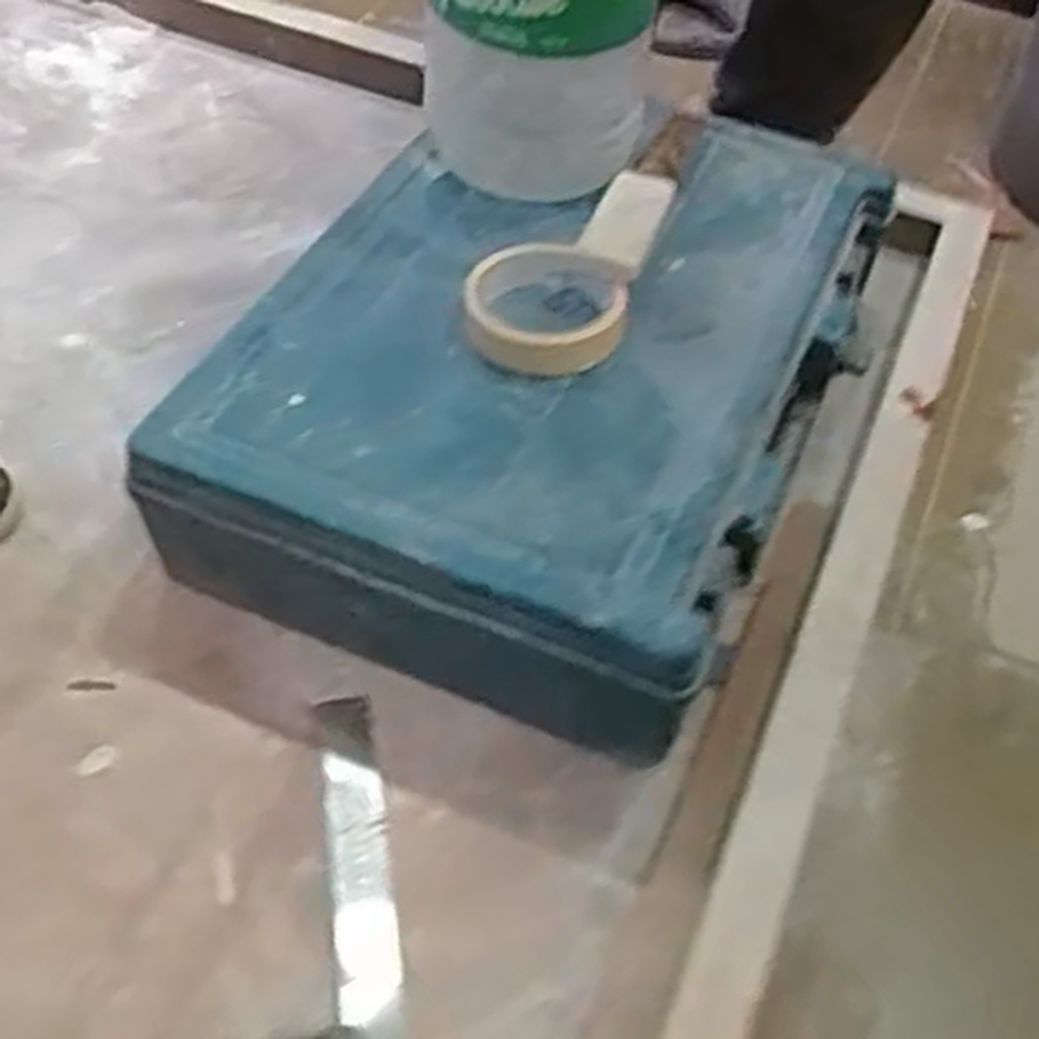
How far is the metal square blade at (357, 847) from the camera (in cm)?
64.7
